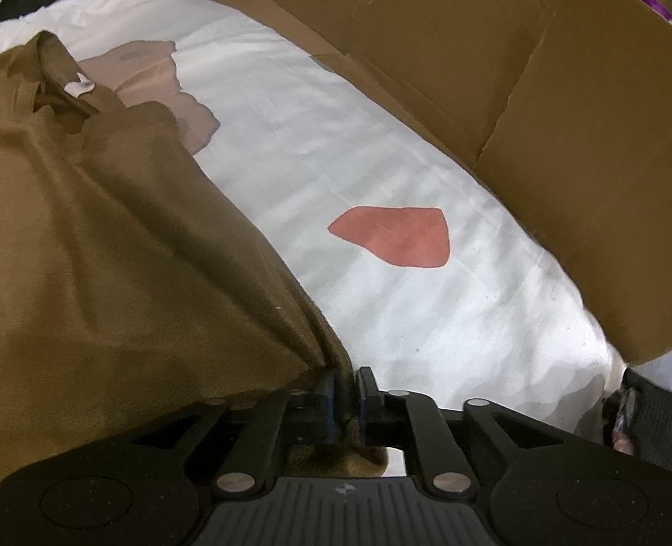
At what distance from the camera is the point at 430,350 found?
0.582ft

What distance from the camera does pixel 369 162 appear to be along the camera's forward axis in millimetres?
244

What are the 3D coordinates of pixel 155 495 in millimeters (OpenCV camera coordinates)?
(-31, 36, 47)

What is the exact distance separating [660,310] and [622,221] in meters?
0.073

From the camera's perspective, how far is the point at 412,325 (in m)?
0.182

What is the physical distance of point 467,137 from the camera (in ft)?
0.974

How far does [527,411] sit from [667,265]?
15.1 centimetres

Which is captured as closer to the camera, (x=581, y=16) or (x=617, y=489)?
(x=617, y=489)

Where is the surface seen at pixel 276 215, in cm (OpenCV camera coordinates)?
(-3.3, -3.2, 19.8)

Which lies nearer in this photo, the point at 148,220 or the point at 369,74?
the point at 148,220

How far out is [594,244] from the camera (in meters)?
0.226

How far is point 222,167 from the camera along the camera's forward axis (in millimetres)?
207

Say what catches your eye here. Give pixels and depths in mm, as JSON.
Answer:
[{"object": "cardboard", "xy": [573, 126], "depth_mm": 208}]

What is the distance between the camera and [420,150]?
0.271 metres

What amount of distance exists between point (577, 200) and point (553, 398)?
0.148 metres

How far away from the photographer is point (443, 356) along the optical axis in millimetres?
177

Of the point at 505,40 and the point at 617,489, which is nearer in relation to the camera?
the point at 617,489

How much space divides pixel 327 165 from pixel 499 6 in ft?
0.650
